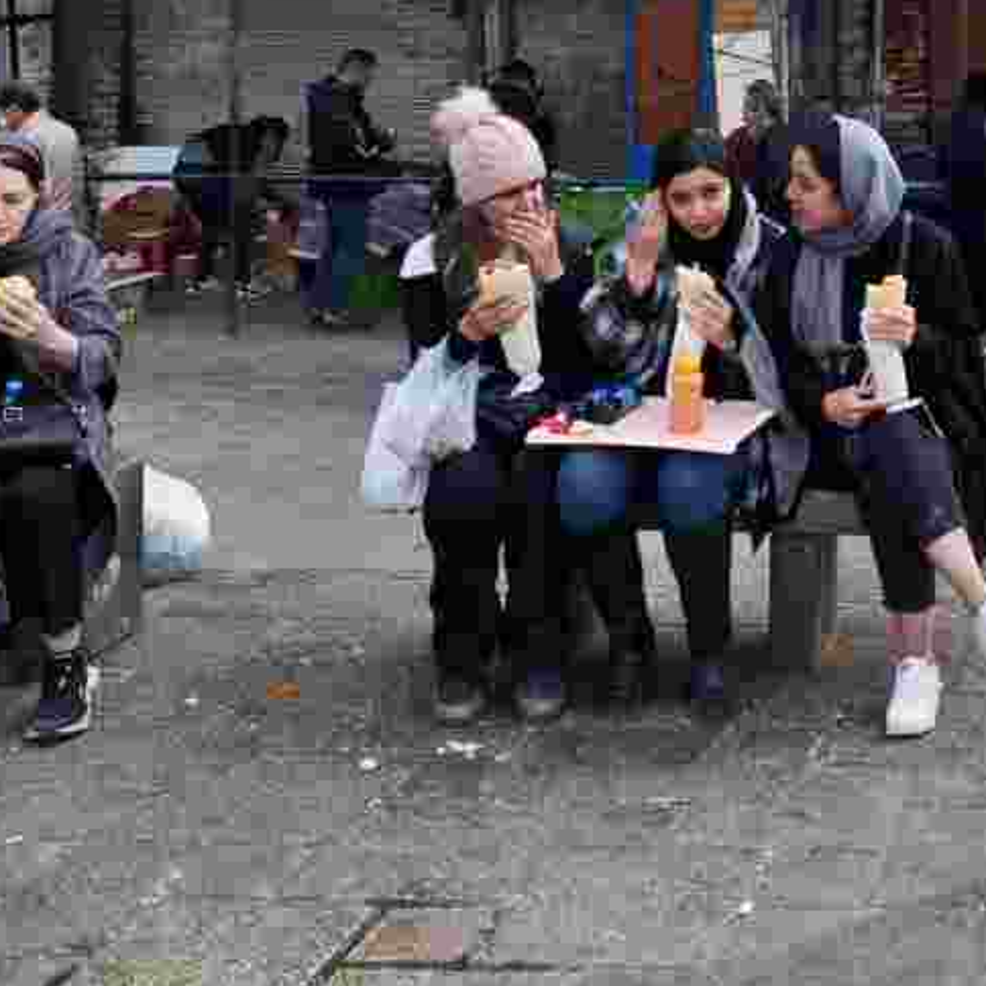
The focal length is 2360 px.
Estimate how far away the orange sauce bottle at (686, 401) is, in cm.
580.1
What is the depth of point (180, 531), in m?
7.57
